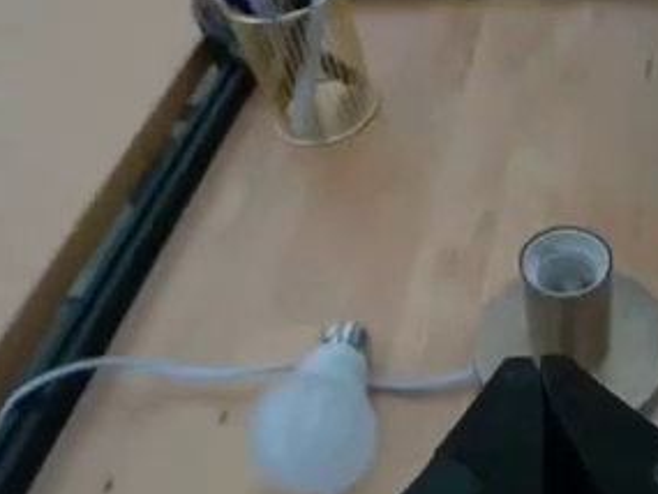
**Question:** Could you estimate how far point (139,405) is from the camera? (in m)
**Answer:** 0.436m.

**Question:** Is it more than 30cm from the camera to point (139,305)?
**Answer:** Yep.

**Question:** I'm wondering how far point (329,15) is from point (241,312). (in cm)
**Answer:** 19.7cm.

